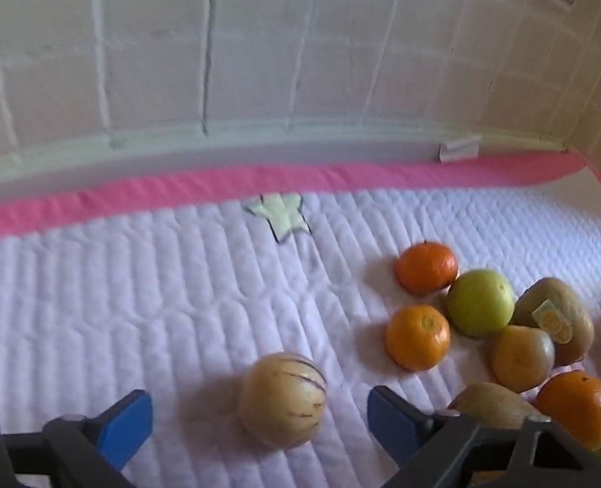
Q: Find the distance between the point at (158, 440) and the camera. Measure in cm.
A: 17.2
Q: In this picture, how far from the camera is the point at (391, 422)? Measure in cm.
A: 11.8
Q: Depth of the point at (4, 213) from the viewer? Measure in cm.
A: 23.5
